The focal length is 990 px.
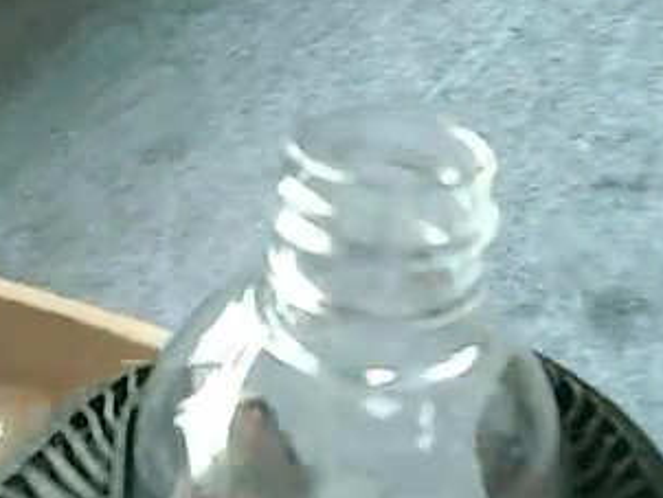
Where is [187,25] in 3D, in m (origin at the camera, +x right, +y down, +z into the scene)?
(-0.069, -0.107, 0.466)

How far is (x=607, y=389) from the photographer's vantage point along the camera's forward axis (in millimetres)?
247

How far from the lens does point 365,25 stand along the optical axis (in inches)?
16.34

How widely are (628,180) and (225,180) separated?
143mm

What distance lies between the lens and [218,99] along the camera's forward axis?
0.41 metres

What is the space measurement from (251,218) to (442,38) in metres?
0.11

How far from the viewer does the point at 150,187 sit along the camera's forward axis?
0.37 m

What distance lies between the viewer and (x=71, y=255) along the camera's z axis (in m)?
0.36

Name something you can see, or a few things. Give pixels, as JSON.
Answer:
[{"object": "uncapped bottle", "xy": [380, 235]}]

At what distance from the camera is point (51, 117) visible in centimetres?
43.9

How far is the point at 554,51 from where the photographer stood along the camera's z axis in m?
0.36

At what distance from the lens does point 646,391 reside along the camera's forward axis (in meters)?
0.24

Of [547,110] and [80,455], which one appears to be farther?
[547,110]

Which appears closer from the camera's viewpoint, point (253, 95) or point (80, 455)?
point (80, 455)

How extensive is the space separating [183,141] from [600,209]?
17.3cm

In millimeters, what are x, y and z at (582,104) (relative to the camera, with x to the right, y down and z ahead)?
(84, -49, 331)

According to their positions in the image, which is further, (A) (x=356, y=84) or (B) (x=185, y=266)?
(A) (x=356, y=84)

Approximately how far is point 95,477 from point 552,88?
27.3cm
